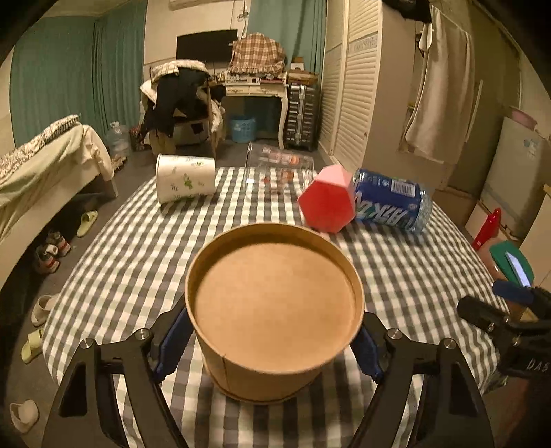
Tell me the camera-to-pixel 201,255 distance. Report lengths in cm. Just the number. 9.3
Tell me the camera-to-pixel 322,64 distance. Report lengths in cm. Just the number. 174.8
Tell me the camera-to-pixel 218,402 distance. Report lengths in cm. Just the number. 10.6
